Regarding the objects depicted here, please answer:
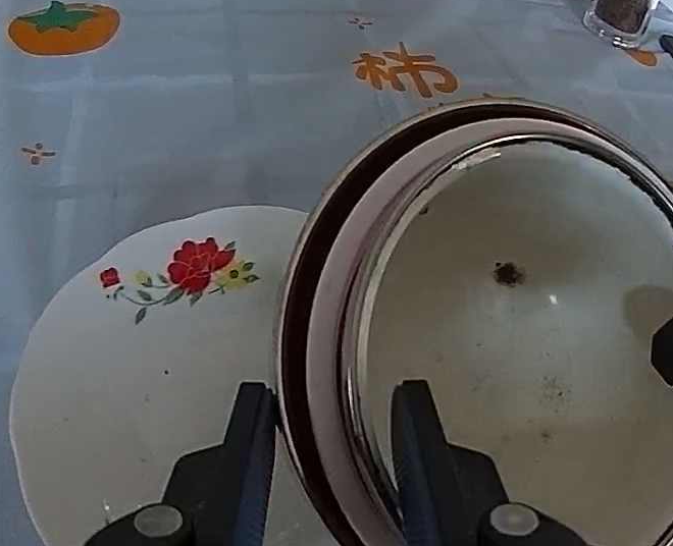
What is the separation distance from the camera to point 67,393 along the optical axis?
0.645 ft

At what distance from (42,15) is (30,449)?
0.382m

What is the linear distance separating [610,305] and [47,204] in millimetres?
267

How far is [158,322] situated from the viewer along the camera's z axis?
236 mm

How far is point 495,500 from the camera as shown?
0.285ft

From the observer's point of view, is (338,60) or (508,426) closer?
(508,426)

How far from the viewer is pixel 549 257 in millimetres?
162

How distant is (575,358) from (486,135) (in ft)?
0.213

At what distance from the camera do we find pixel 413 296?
0.478ft

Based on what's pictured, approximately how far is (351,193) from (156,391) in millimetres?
134

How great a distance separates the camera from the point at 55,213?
29.6cm

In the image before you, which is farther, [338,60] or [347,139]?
[338,60]

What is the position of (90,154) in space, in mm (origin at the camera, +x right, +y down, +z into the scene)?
(-138, -65, 327)

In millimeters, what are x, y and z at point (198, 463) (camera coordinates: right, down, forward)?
(-22, 31, 97)

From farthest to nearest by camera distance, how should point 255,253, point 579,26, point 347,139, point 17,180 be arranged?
point 579,26 > point 347,139 > point 17,180 > point 255,253

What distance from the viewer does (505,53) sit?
478 millimetres

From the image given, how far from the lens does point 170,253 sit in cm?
24.3

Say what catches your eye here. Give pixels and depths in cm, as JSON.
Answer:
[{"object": "white flowered plate", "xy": [138, 373], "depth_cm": 22.5}]
